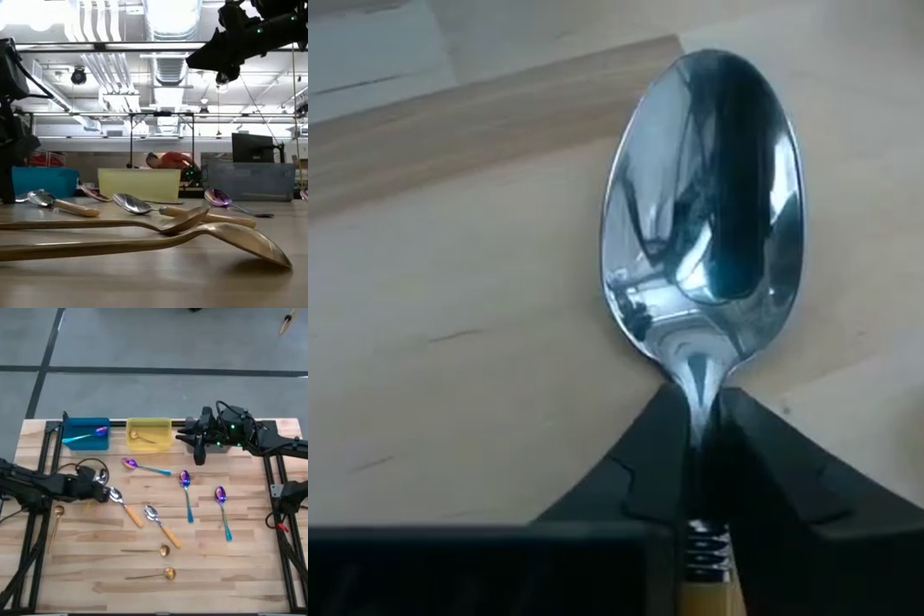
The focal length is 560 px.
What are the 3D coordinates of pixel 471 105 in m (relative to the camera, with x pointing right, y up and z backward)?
(-0.028, 0.040, -0.111)

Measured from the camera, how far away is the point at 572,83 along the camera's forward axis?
0.113 meters

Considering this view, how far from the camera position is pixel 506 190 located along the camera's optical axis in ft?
0.352

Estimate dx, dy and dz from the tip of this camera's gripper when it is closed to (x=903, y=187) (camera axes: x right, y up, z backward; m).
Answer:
(0.043, 0.045, -0.003)

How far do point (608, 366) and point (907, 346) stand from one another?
5.8 centimetres

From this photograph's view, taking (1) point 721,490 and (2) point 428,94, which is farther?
(2) point 428,94

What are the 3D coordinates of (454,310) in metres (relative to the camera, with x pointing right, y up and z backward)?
(-0.029, 0.000, -0.102)

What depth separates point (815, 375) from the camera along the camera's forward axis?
102mm

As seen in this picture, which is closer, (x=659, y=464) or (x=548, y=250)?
(x=659, y=464)

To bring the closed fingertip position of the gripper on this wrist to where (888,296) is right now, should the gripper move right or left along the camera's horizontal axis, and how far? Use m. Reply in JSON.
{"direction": "right", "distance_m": 0.037}

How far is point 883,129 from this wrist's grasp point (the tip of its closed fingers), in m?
0.070

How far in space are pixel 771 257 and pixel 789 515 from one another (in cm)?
5.1

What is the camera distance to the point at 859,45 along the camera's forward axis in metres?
0.118

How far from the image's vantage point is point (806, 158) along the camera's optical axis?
11.2cm

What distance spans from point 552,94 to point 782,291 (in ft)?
0.197

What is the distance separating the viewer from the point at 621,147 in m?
0.104

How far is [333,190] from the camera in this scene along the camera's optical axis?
0.106m

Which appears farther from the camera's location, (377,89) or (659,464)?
(377,89)

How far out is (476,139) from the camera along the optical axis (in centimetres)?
10.9

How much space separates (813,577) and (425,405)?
0.227 feet

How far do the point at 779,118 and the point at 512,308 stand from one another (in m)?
0.060

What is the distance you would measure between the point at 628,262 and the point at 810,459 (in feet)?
0.154

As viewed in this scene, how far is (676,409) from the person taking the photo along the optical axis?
0.091 metres

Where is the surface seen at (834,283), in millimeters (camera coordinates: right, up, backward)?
(43, 5, -106)
